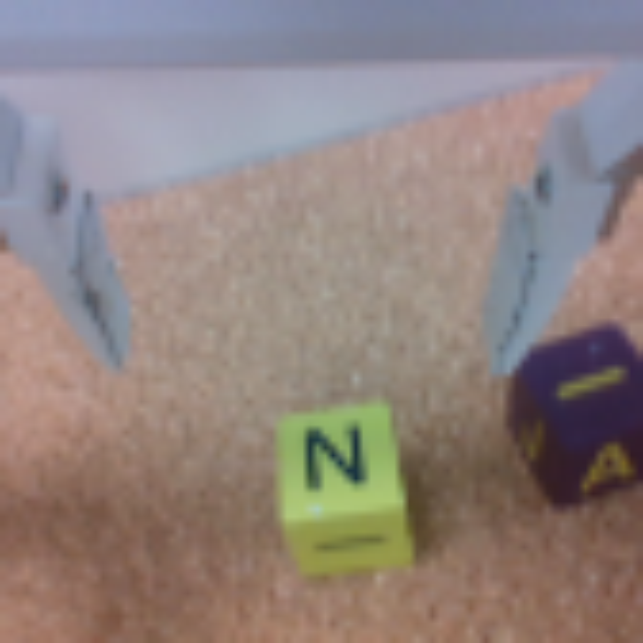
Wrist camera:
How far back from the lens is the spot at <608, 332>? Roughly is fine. Close to 23 cm.
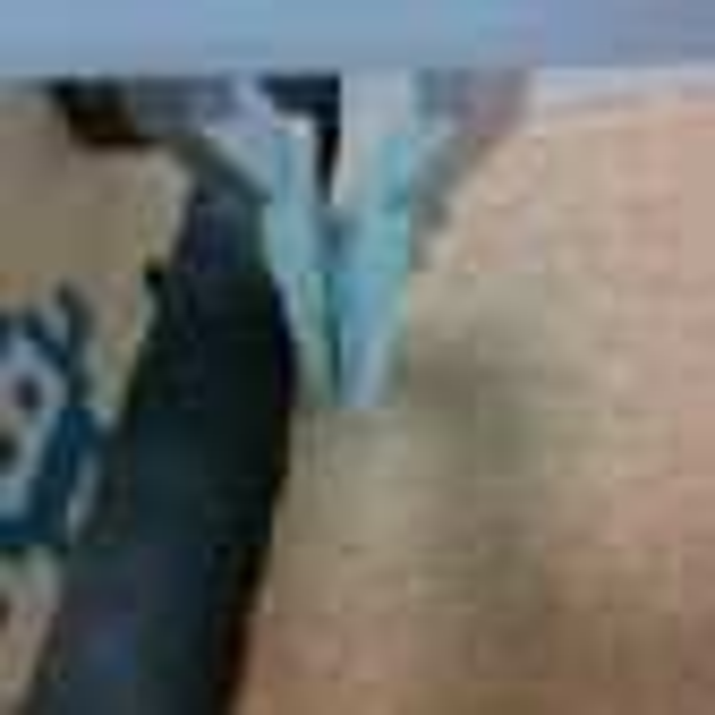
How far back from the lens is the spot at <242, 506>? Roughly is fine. Close to 30 cm.
